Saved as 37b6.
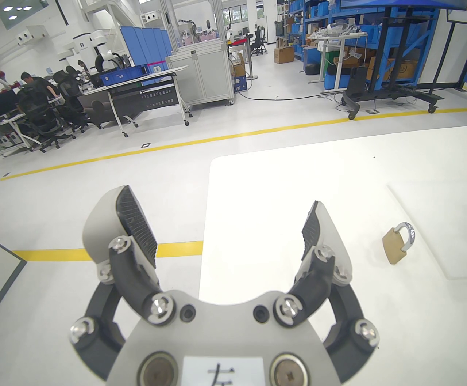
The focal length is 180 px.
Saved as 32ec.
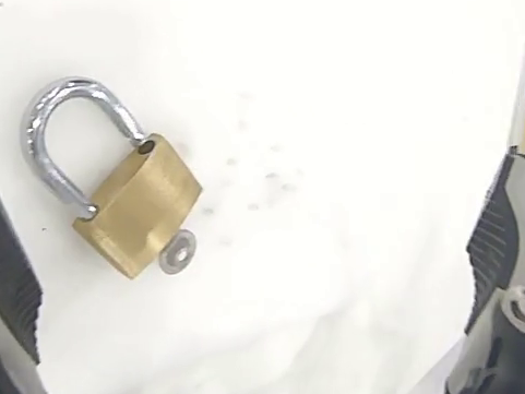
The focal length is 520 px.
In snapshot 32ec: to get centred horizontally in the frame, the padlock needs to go right.
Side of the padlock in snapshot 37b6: right.
